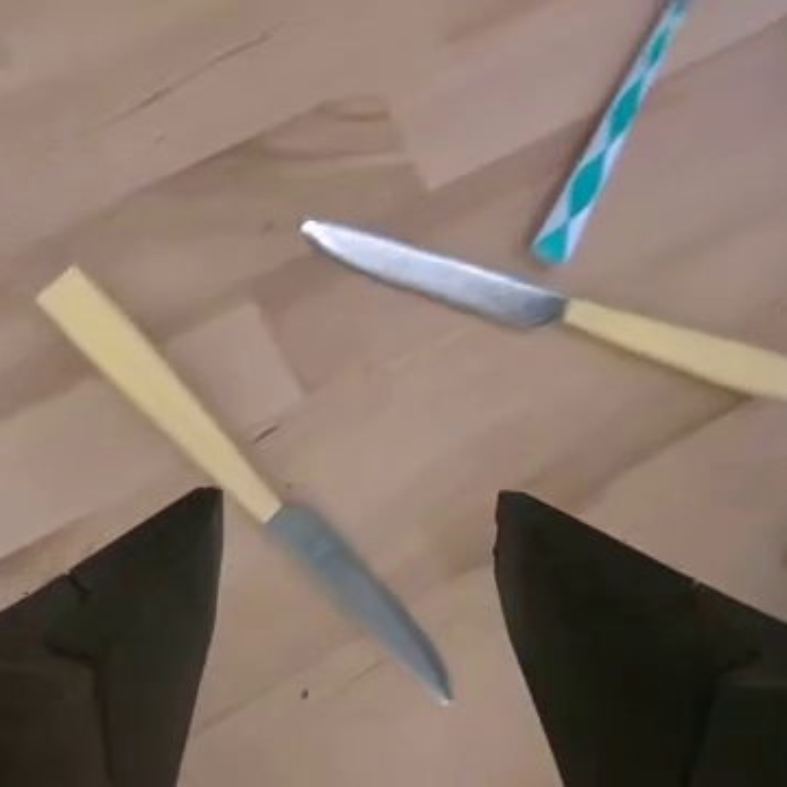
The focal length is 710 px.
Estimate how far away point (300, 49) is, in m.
0.256
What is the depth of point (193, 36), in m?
0.248
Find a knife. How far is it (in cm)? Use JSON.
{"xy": [490, 294], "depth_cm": 27.4}
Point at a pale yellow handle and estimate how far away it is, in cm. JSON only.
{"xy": [77, 304], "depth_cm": 23.3}
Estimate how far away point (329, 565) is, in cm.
26.6
